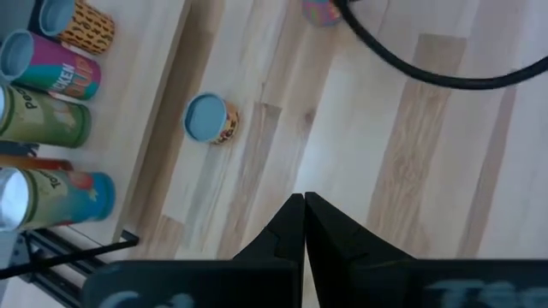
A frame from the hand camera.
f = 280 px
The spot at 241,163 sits 36 centimetres from the camera.
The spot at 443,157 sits 29 centimetres from the camera.
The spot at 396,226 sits 29 centimetres from the camera.
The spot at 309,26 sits 35 centimetres from the camera.
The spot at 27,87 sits 35 centimetres from the camera.
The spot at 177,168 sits 39 centimetres from the camera.
